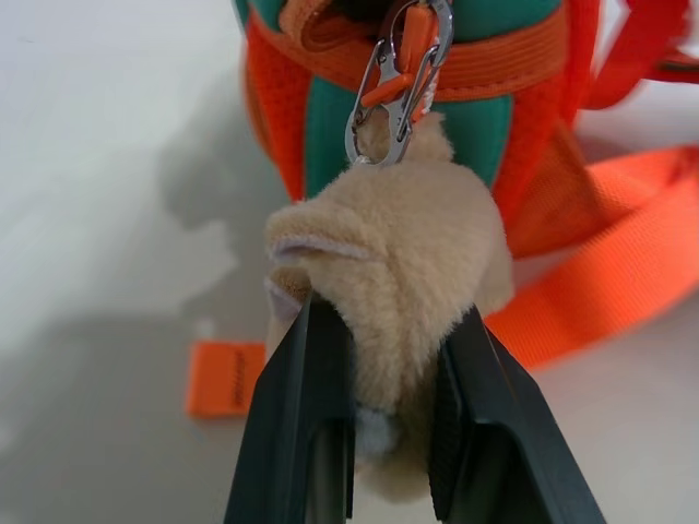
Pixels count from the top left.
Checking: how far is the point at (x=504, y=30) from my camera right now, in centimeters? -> about 9.4 cm
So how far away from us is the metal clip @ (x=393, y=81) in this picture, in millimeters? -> about 86 mm
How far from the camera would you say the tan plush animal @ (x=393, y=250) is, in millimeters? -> about 68 mm
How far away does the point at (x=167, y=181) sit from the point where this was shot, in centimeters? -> about 20.4 cm
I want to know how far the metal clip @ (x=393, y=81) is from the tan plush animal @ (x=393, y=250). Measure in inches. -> about 1.5 in
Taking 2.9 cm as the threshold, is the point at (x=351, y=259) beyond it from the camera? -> yes
